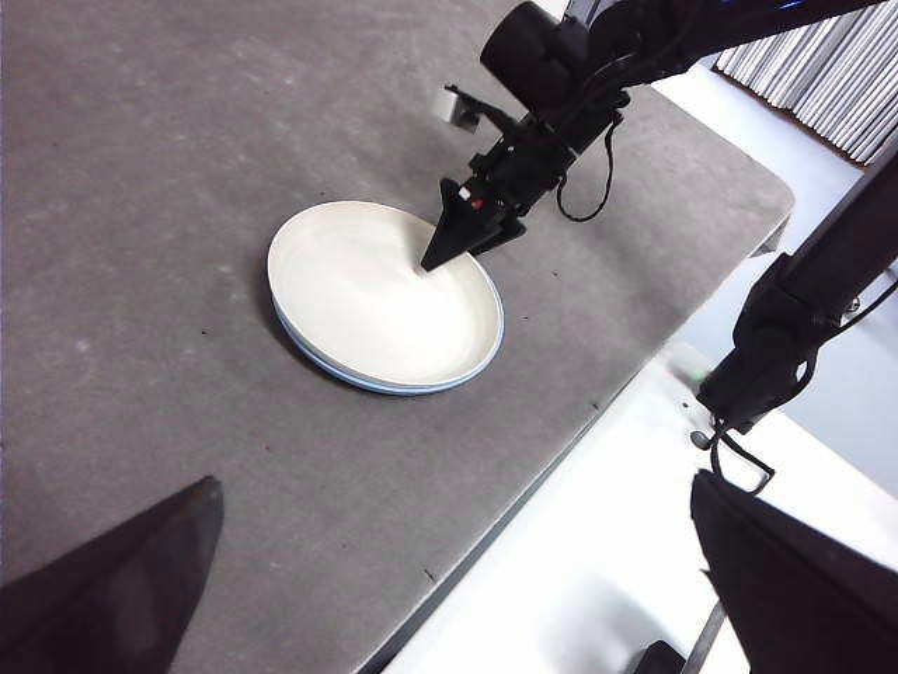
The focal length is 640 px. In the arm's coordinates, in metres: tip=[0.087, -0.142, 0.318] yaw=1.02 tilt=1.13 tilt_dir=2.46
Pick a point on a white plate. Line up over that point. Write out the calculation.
White plate: at (397, 329)
Spot straight below the gripper: below the image
Gap right in the image ≈ 0.022 m
Gap up in the image ≈ 0.312 m
Image right, in the arm's axes = (cos(yaw), sin(yaw)) = (cos(1.02), sin(1.02)) = (0.523, 0.852)
Image up, in the arm's axes = (-sin(yaw), cos(yaw)) = (-0.852, 0.523)
Move = gap right × image right + gap up × image up = 0.022 × (0.523, 0.852) + 0.312 × (-0.852, 0.523) = (-0.254, 0.182) m
New position = tip + move = (0.087, -0.142) + (-0.254, 0.182) = (-0.167, 0.040) m
Length of the move = √((-0.254)² + 0.182²) = 0.312 m
Already lined up (within 0.02 m)? 0.312 ≥ 0.02, so no
